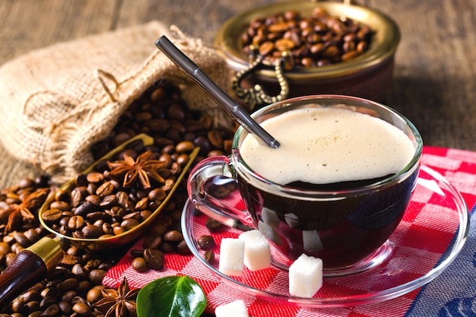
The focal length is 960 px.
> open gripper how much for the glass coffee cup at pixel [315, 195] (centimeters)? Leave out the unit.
9
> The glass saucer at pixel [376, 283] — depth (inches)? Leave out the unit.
18
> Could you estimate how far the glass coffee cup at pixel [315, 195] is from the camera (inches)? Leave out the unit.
17
